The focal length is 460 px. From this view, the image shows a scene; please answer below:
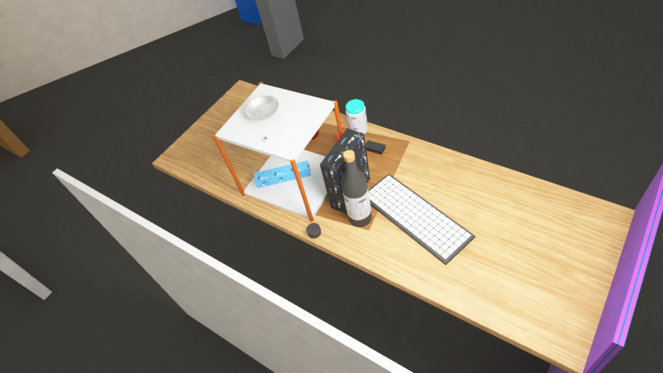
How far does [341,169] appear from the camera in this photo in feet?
4.441

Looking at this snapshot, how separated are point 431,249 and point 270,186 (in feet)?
1.946

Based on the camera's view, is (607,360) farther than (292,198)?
No

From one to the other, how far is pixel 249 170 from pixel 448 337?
116.2cm

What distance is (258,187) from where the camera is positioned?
160.8 cm

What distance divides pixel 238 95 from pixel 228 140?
0.650 m

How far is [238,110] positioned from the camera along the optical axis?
1.449 m

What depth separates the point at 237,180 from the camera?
1.553 meters

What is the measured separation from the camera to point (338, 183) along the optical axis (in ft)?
4.528

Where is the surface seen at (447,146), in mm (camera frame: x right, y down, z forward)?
(690, -240, 2766)

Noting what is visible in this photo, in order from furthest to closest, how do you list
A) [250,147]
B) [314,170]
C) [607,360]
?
[314,170], [250,147], [607,360]

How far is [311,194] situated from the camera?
1.559 m

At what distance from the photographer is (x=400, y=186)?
1.516 meters

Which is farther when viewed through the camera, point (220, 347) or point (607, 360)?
point (220, 347)

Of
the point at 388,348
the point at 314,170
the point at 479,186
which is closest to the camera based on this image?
the point at 479,186

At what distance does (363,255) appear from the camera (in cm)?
139.8

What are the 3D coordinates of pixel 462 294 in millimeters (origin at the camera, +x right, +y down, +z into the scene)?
(361, 296, 1277)

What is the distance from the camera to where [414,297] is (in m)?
2.210

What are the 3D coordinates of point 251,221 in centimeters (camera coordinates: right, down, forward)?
(-45.1, 19.9, 263.5)

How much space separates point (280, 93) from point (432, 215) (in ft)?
2.005

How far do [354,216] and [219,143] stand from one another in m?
0.469

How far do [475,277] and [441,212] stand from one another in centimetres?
22.9

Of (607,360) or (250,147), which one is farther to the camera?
(250,147)
